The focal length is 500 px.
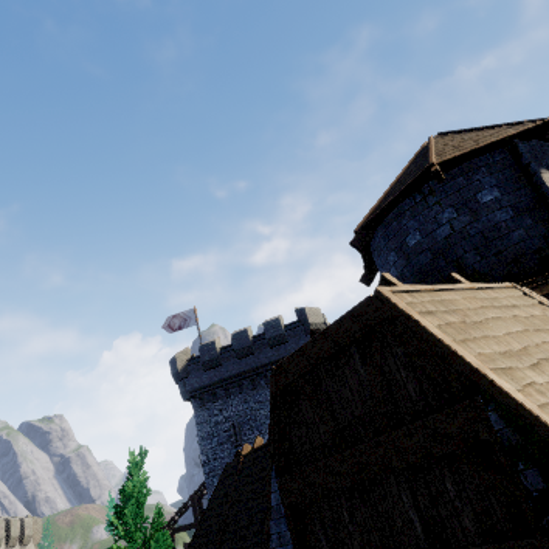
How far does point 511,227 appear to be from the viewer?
9184mm

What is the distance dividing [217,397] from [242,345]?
4067 mm

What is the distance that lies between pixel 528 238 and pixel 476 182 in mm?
1404

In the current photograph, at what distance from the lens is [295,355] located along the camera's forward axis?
329 inches

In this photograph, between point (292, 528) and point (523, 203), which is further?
point (523, 203)

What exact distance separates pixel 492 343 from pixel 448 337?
613 millimetres

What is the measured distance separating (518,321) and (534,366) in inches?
47.9

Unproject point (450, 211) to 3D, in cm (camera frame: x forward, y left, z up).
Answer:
(981, -346, 129)

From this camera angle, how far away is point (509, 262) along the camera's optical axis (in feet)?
29.8

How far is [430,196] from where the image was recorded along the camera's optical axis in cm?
1011

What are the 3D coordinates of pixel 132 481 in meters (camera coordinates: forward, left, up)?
(16.67, 4.47, -6.30)

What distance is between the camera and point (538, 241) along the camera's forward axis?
898 cm

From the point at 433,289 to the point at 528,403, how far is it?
2.33m

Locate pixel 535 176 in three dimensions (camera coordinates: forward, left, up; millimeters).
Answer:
(9223, -4859, 1881)

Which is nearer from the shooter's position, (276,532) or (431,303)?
(431,303)

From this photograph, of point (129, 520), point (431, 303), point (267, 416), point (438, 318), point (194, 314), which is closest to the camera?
point (438, 318)

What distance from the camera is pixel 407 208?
1053 centimetres

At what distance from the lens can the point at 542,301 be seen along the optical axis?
7941 millimetres

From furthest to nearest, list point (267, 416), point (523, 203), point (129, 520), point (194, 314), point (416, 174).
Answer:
point (194, 314), point (267, 416), point (129, 520), point (416, 174), point (523, 203)

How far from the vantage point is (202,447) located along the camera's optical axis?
119ft

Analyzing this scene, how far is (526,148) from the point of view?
954 cm

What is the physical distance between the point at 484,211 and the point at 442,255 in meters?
1.14

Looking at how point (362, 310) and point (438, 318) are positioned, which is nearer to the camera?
point (438, 318)
